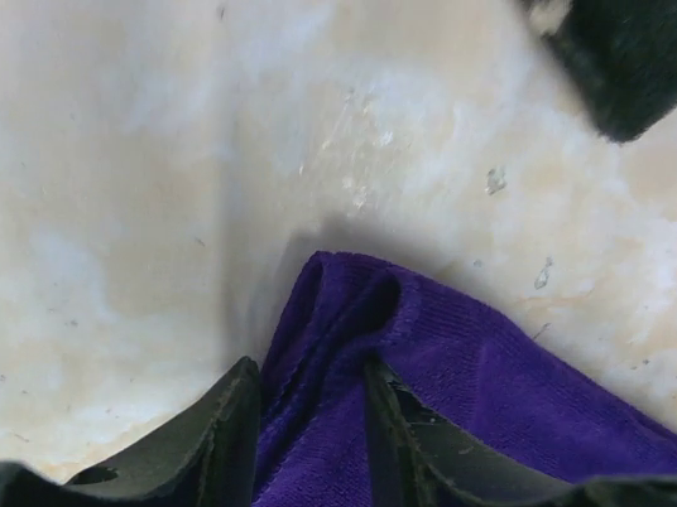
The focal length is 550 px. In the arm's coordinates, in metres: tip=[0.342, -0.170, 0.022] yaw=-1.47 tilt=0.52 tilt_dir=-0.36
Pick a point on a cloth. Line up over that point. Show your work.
Cloth: pixel (634, 49)
Where the gripper would land: (310, 373)
Offset right in the picture: about 0.078 m
Offset up in the picture: about 0.081 m
Picture right, in the arm's axes = (cos(yaw), sin(yaw)) = (cos(-1.47), sin(-1.47)) = (0.101, -0.995)
Picture up, in the arm's axes = (-sin(yaw), cos(yaw)) = (0.995, 0.101)
Move = offset right * picture right + offset up * picture up = 0.078 * (0.101, -0.995) + 0.081 * (0.995, 0.101) = (0.088, -0.069) m
New position = tip + move = (0.342, -0.170) + (0.088, -0.069) = (0.430, -0.239) m
Distance to move = sqrt(0.088^2 + (-0.069)^2) = 0.112 m
Lined up to begin with (within 0.02 m)? 0.112 >= 0.02, so no
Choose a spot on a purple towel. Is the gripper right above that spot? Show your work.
Purple towel: pixel (366, 309)
Where the gripper would land: (310, 373)
Offset right in the picture: about 0.014 m
Offset up in the picture: about 0.019 m
Picture right, in the arm's axes = (cos(yaw), sin(yaw)) = (cos(-1.47), sin(-1.47)) = (0.101, -0.995)
Picture up, in the arm's axes = (-sin(yaw), cos(yaw)) = (0.995, 0.101)
Move = offset right * picture right + offset up * picture up = 0.014 * (0.101, -0.995) + 0.019 * (0.995, 0.101) = (0.020, -0.012) m
New position = tip + move = (0.342, -0.170) + (0.020, -0.012) = (0.362, -0.182) m
Distance to move = sqrt(0.020^2 + (-0.012)^2) = 0.023 m
Lined up (within 0.02 m)? 0.023 >= 0.02, so no
